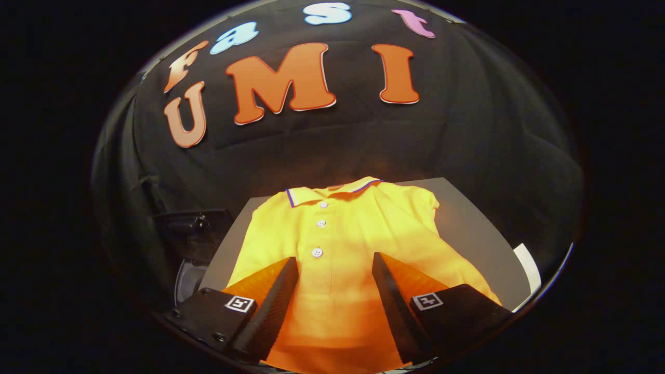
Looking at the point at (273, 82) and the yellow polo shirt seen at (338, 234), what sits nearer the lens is the yellow polo shirt seen at (338, 234).
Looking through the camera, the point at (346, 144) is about 59.9 centimetres away.
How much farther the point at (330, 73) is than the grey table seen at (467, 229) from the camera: 26.5 centimetres.
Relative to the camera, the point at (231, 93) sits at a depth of 43.4 centimetres.
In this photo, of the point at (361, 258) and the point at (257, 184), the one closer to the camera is the point at (361, 258).
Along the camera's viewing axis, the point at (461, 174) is 70.8 centimetres out.
